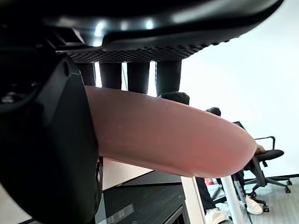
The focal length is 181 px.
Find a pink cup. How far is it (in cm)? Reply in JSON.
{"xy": [170, 136], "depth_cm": 8.4}
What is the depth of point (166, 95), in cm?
10.9
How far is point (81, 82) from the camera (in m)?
0.066
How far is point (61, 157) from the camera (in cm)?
5.2
